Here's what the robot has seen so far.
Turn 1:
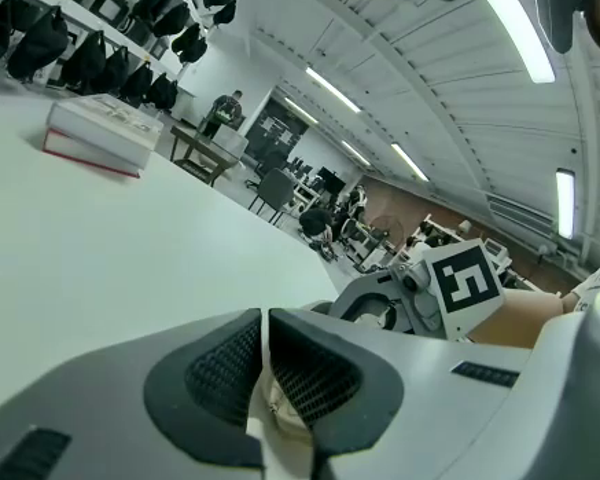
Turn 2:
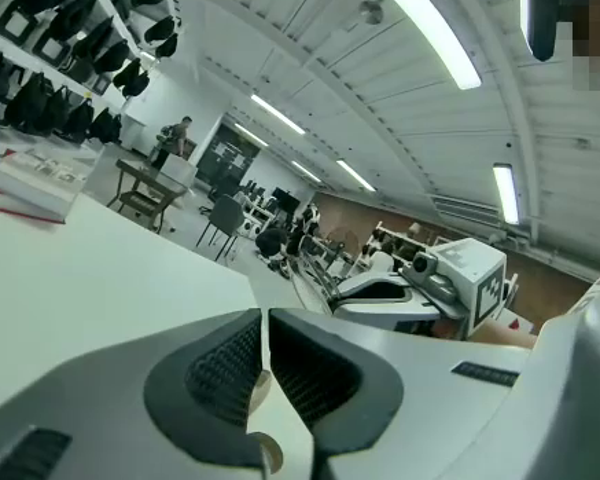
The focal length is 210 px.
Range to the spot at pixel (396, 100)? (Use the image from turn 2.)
Relative to the camera, the spot at pixel (396, 100) sits at a depth of 218 cm.
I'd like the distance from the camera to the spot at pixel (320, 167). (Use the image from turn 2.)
Relative to the camera, the spot at pixel (320, 167) sits at a depth of 444 cm.
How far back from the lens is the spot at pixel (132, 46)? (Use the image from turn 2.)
Relative to the camera, the spot at pixel (132, 46) sits at a depth of 67 cm.
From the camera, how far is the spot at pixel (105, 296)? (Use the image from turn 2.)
The spot at pixel (105, 296) lies at roughly 23 cm from the camera.
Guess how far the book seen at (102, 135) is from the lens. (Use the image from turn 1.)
Measured from the camera, the book seen at (102, 135) is 20 cm away.
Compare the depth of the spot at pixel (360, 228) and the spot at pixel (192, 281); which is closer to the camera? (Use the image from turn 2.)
Of the spot at pixel (360, 228) and the spot at pixel (192, 281), the shallower in depth is the spot at pixel (192, 281).
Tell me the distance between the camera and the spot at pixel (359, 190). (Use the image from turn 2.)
The picture puts the spot at pixel (359, 190) at a depth of 468 cm.
